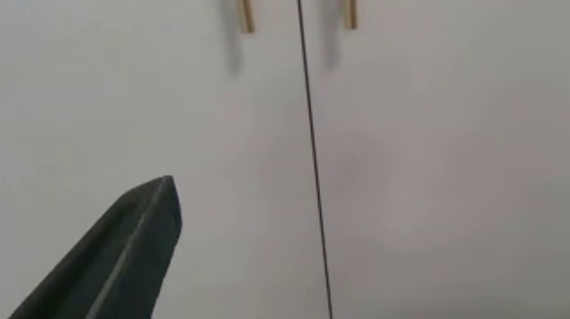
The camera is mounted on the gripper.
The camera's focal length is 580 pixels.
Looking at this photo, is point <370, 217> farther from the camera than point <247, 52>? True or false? True
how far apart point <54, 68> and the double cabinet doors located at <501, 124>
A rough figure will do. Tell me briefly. Looks like 36 centimeters.
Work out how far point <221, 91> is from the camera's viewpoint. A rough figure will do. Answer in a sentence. The camera is 49 centimeters from point <221, 91>.
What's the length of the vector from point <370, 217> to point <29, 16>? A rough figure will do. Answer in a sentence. It comes to 32 centimeters.
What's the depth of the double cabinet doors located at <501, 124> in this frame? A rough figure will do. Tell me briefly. 49 centimeters.
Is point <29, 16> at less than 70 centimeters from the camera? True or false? True
